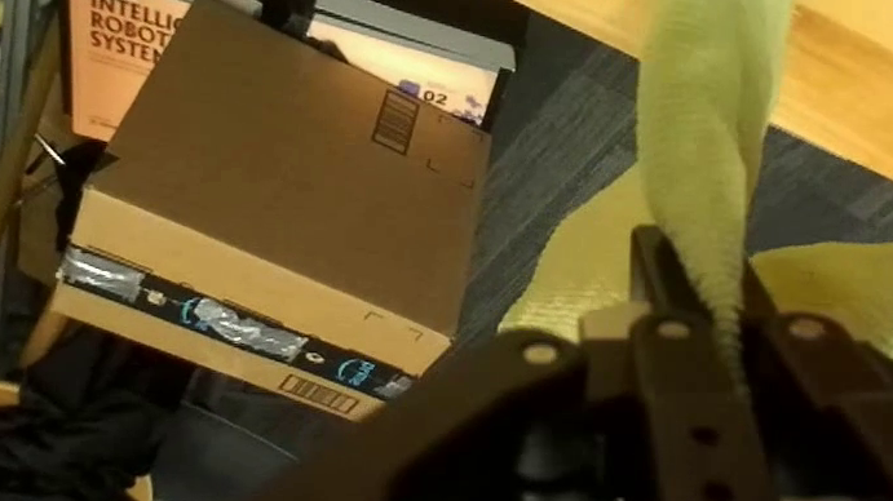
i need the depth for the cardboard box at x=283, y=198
Around 83.9 centimeters
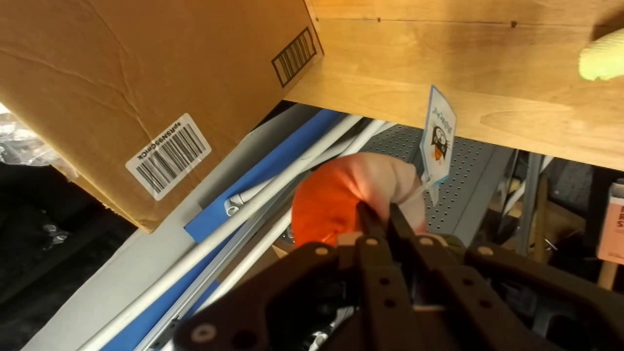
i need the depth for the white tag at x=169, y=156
Around 34.1 centimeters
